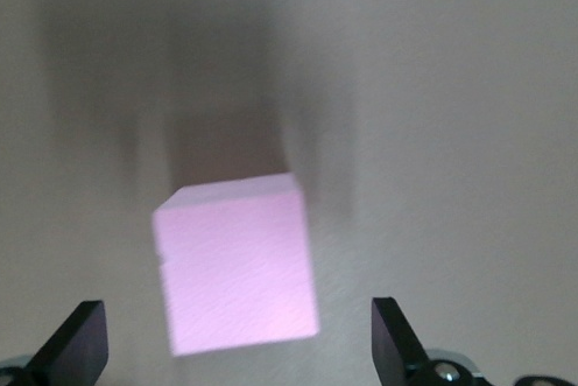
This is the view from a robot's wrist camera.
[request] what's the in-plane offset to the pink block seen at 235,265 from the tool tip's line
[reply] 0.002 meters left, then 0.010 meters up
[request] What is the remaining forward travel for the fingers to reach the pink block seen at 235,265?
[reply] 0.014 meters
